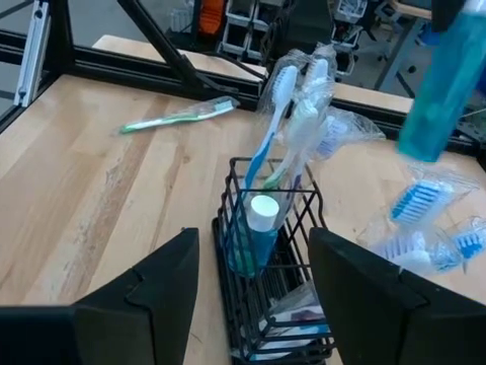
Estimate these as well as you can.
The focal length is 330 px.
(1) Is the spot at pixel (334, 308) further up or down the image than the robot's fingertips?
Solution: Down.
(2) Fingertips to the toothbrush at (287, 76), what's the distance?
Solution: About 18.6 cm.
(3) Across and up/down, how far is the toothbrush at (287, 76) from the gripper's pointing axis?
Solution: 4.1 cm to the right, then 4.5 cm up.
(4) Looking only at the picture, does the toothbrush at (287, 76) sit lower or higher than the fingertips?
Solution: Higher.
